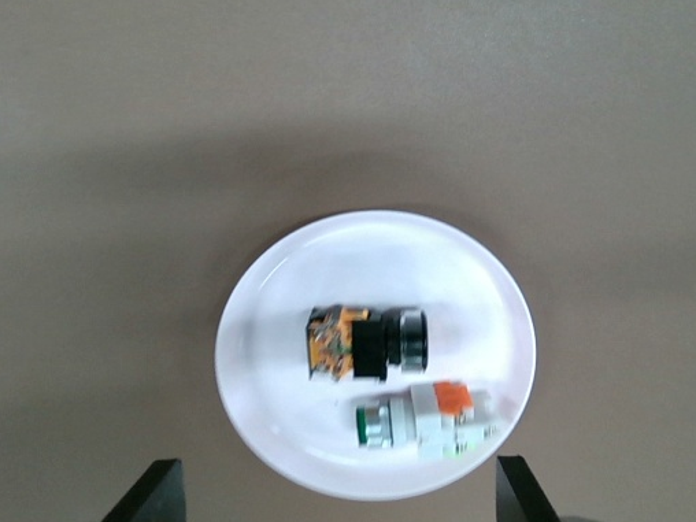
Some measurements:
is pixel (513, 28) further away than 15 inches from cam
No.
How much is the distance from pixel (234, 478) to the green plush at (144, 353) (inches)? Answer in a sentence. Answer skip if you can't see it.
skip
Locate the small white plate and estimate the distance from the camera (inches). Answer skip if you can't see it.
(387, 259), 11.9 inches
